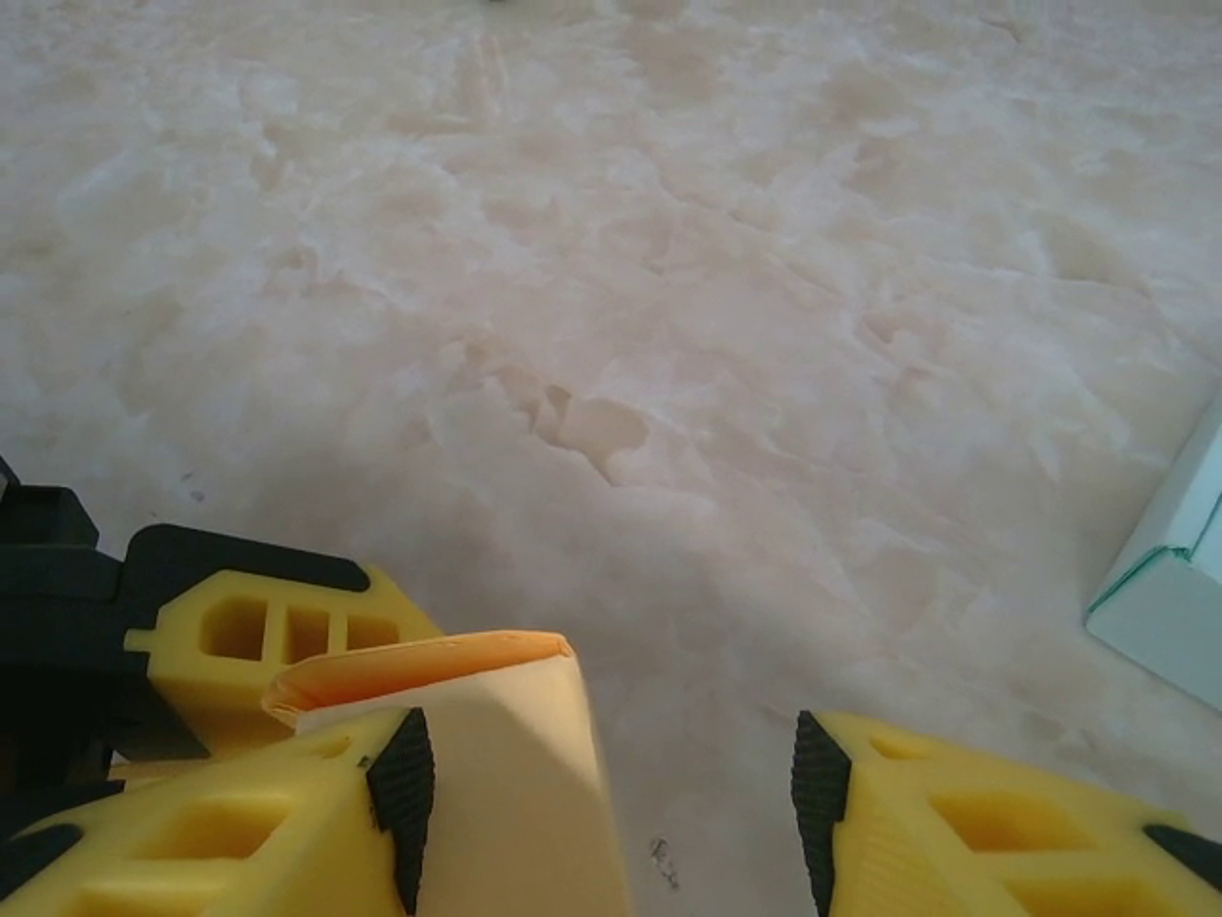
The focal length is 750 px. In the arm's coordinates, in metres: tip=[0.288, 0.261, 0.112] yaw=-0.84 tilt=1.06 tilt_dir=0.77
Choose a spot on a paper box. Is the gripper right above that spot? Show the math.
Paper box: pixel (1156, 610)
Going straight down, the gripper lands at: (618, 759)
Offset right in the picture ≈ 0.128 m
Offset up in the picture ≈ 0.050 m
Picture right, in the arm's axes = (cos(yaw), sin(yaw)) = (cos(-0.84), sin(-0.84)) = (0.667, -0.745)
Picture up, in the arm's axes = (-sin(yaw), cos(yaw)) = (0.745, 0.667)
Move = offset right × picture right + offset up × picture up = 0.128 × (0.667, -0.745) + 0.050 × (0.745, 0.667) = (0.123, -0.062) m
New position = tip + move = (0.288, 0.261) + (0.123, -0.062) = (0.411, 0.199) m
Length of the move = √(0.123² + (-0.062)²) = 0.138 m
Lined up (within 0.02 m)? 0.138 ≥ 0.02, so no
